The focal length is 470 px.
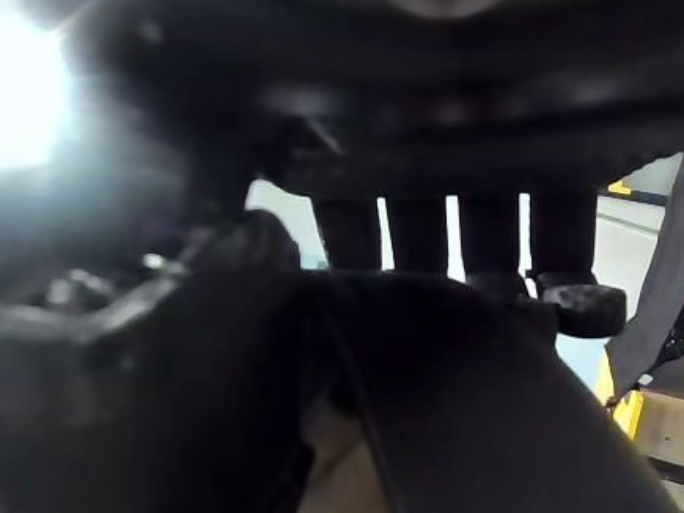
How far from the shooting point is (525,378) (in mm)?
57

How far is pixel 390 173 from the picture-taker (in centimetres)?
7.4

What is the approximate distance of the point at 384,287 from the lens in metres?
0.074

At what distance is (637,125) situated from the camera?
0.176 feet

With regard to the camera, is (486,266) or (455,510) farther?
(486,266)

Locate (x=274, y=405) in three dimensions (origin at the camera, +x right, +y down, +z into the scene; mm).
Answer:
(-9, 20, 63)

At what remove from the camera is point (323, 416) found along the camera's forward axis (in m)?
0.066

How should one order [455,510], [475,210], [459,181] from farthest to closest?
[475,210] > [459,181] > [455,510]

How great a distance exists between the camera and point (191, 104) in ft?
0.178

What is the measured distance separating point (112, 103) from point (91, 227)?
0.50 inches

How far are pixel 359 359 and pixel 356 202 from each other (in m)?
0.056

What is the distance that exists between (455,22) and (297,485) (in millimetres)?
63

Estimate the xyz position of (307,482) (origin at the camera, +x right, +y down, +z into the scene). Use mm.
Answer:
(-5, 34, 70)

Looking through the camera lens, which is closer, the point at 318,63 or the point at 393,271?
the point at 318,63

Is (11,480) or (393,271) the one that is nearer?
(11,480)

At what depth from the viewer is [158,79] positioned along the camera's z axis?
53 mm

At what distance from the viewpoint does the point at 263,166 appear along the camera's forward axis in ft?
0.216

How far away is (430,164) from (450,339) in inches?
0.99

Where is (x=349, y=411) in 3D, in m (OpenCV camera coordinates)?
(0.001, 0.021, 0.062)

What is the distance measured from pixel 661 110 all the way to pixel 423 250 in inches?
2.84

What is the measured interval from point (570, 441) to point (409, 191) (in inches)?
1.95

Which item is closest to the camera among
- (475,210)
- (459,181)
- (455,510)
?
(455,510)

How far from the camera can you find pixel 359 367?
0.198 feet
